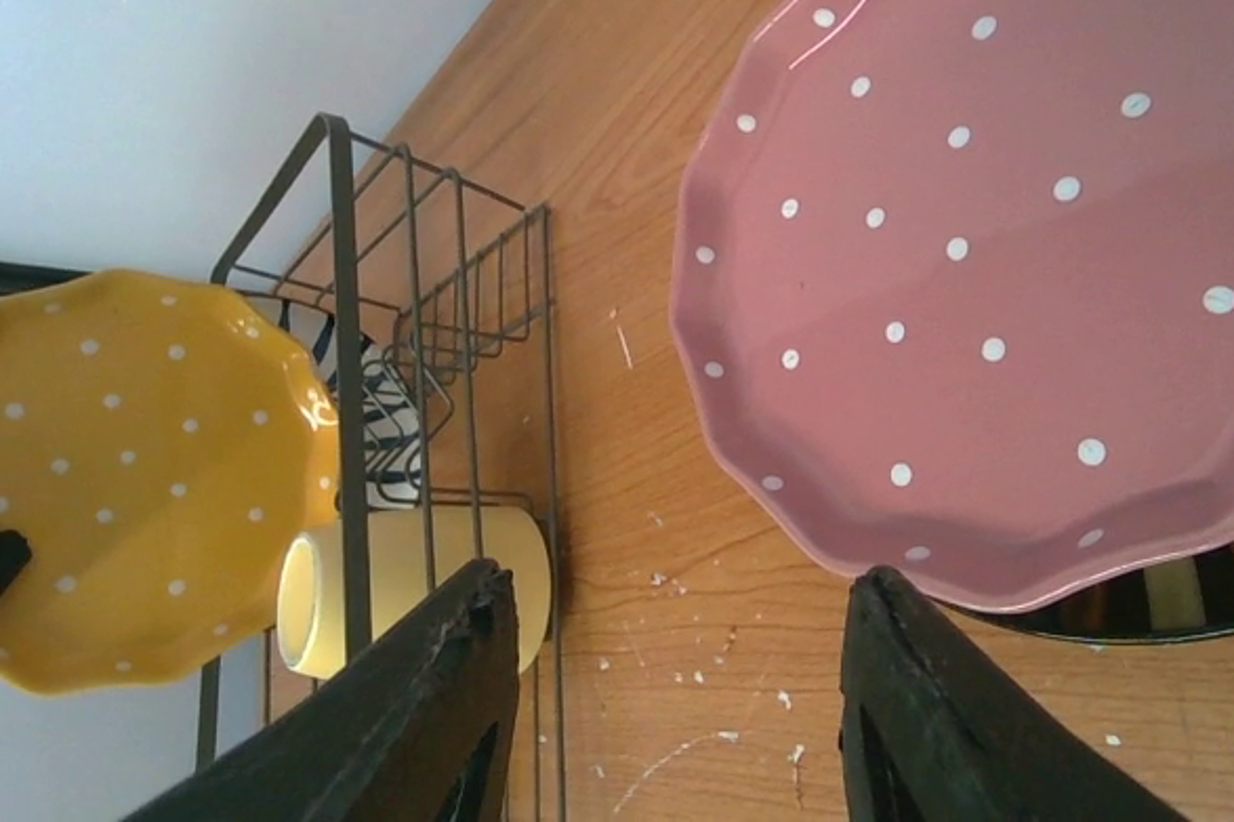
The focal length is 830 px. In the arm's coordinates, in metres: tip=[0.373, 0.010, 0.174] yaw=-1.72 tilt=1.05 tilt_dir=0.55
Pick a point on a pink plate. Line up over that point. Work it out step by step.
Pink plate: pixel (1012, 286)
Where the gripper would land: (1127, 553)
Offset right in the image ≈ -0.024 m
Offset up in the image ≈ 0.067 m
Image right, in the arm's axes = (cos(yaw), sin(yaw)) = (cos(-1.72), sin(-1.72)) = (-0.149, -0.989)
Image up, in the arm's axes = (-sin(yaw), cos(yaw)) = (0.989, -0.149)
Move = offset right × image right + offset up × image up = -0.024 × (-0.149, -0.989) + 0.067 × (0.989, -0.149) = (0.070, 0.014) m
Target = tip + move = (0.373, 0.010) + (0.070, 0.014) = (0.443, 0.024) m
Length of the move = √(0.070² + 0.014²) = 0.071 m
Lined up before the move (within 0.02 m)? 0.071 ≥ 0.02, so no
